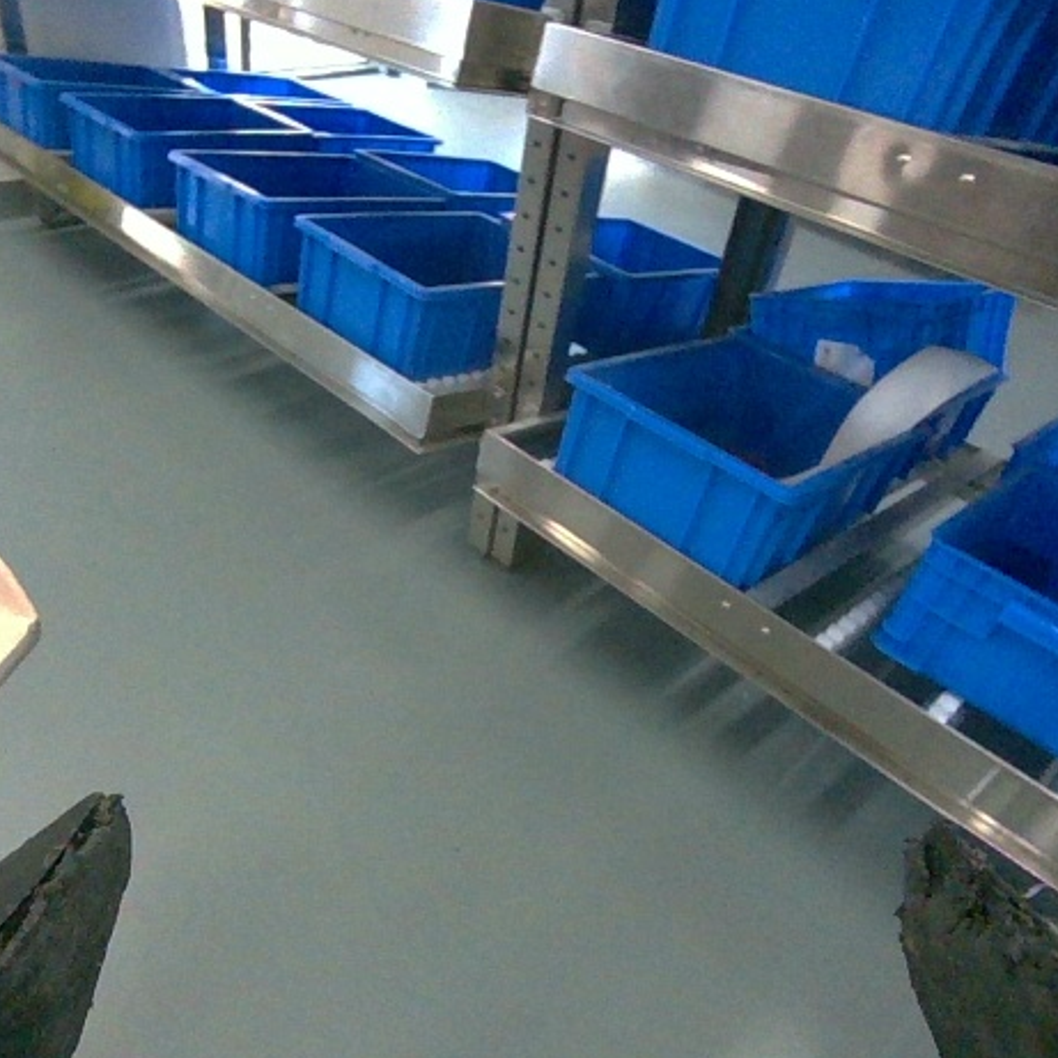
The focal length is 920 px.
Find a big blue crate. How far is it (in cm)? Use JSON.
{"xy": [682, 437], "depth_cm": 117.7}
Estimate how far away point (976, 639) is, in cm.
105.0
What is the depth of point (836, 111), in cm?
86.7
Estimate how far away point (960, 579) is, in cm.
104.1
